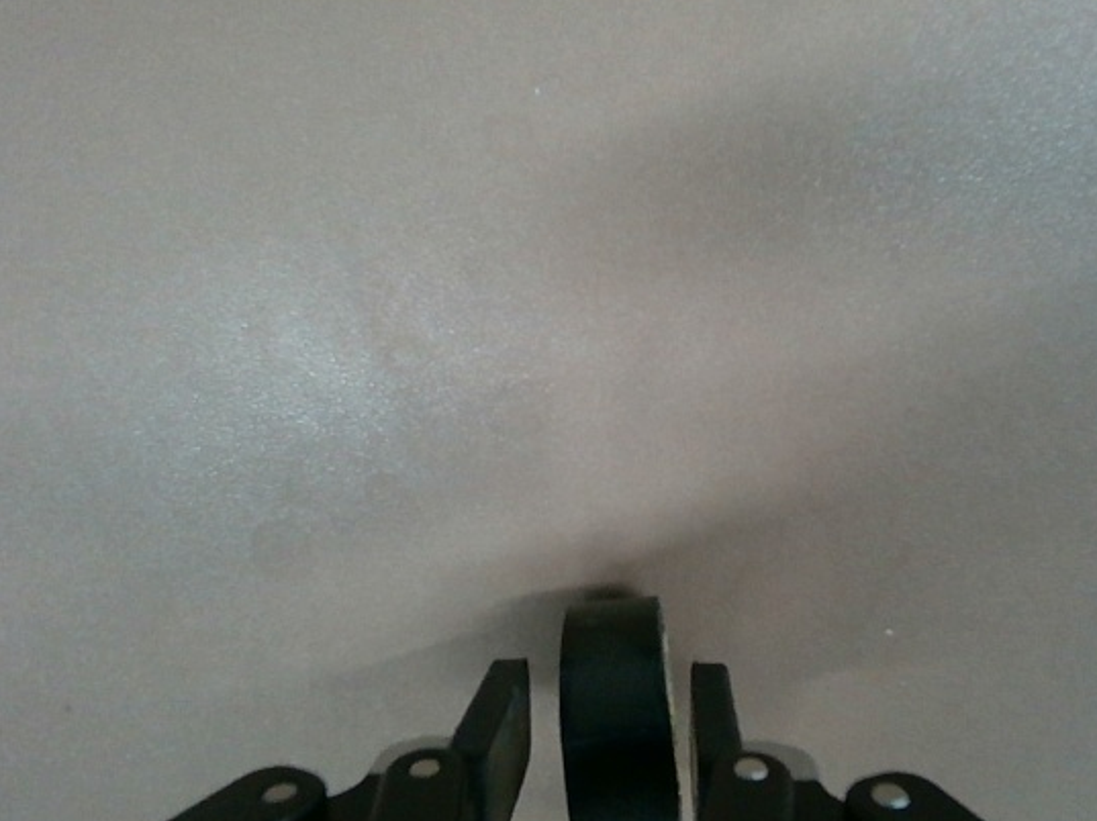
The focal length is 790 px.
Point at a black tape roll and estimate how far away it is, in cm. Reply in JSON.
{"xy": [611, 750], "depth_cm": 12.8}
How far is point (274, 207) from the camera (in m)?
0.16
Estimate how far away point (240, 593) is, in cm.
17.3
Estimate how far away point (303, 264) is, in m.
0.16
